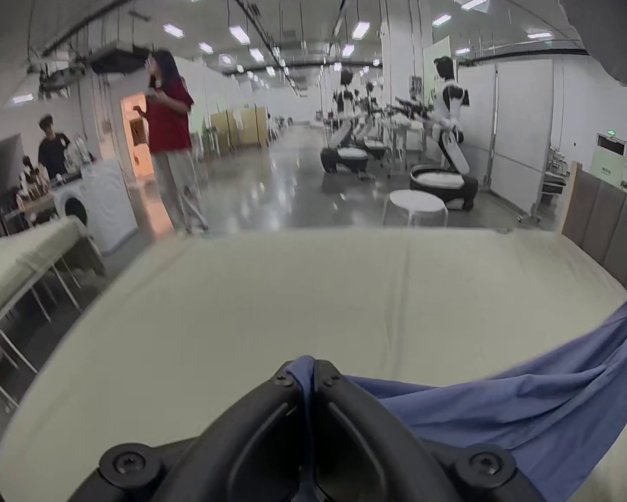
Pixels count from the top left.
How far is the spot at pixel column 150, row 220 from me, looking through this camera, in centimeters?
251.0 cm.

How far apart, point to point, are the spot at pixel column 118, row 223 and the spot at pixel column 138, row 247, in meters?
0.416 m.

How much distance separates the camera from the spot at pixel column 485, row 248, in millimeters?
789 mm.

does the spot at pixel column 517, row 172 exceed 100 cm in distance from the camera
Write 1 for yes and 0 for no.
1

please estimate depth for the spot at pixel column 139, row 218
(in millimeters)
2645 mm.

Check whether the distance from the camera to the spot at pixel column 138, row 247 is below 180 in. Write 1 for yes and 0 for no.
1

